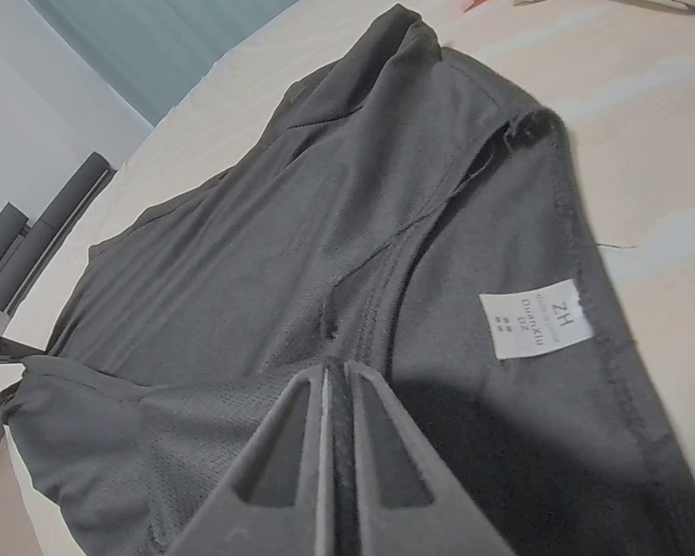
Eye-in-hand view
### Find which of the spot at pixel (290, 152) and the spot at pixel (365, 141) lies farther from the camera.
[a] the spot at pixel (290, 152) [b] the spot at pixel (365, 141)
a

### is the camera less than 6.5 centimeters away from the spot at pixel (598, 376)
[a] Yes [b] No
b

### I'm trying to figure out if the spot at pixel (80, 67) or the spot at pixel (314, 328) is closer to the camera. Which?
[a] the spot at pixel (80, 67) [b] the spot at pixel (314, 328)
b

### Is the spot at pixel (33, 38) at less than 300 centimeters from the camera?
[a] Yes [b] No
a

